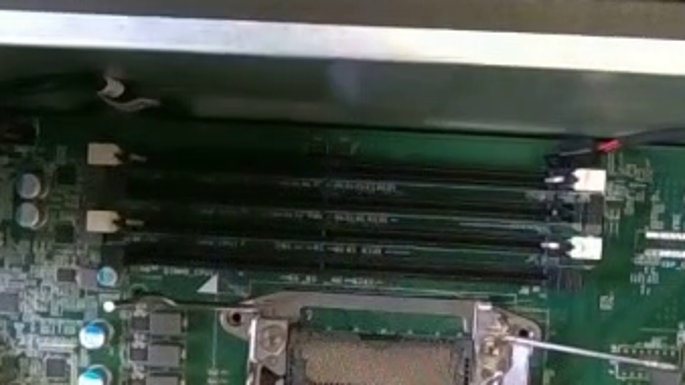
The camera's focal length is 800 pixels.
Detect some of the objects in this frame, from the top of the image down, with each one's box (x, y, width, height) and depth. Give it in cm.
- black RAM slot: [124, 174, 476, 51], 25.6 cm
- black RAM slot: [124, 207, 450, 46], 25.7 cm
- black RAM slot: [124, 239, 454, 47], 25.8 cm
- blue capacitor: [79, 322, 30, 29], 25.5 cm

